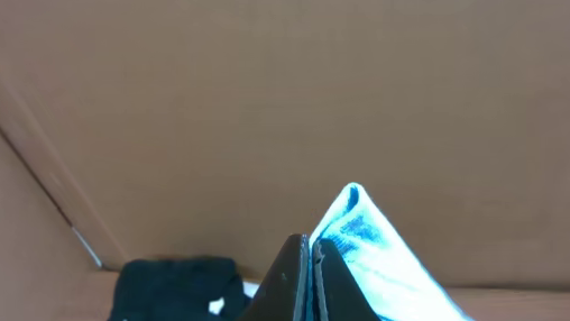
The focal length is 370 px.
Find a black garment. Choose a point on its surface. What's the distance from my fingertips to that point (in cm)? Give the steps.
Where the fingertips would meet: pixel (308, 253), depth ≈ 9.5 cm
Black garment: pixel (165, 292), depth ≈ 60.7 cm
Forward = object depth − fingertip depth = 60.7 − 9.5 = 51.2 cm
Right of the fingertips ≈ -24.5 cm
Down from the fingertips ≈ 24.9 cm
Distance = √(forward² + right² + down²) = √(51.2² + (-24.5)² + 24.9²) = 62.0 cm
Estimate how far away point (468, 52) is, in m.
0.442
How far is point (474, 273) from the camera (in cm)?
71.4
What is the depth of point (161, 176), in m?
0.604
